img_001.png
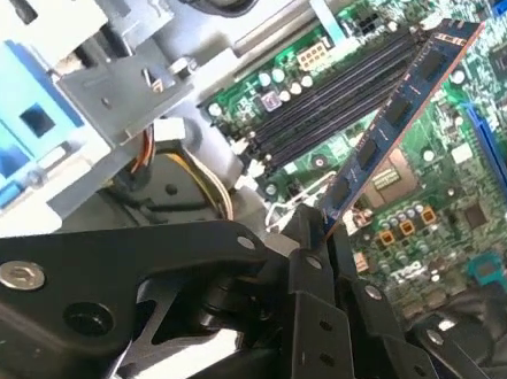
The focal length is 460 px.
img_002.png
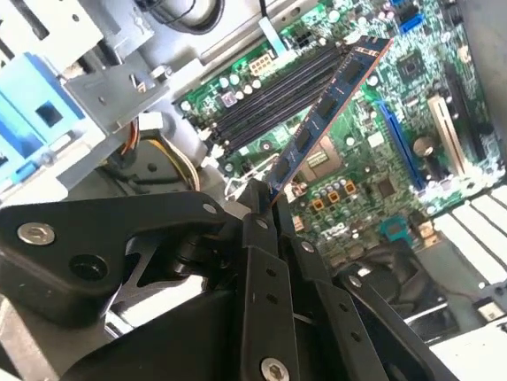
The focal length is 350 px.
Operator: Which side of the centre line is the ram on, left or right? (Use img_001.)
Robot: right
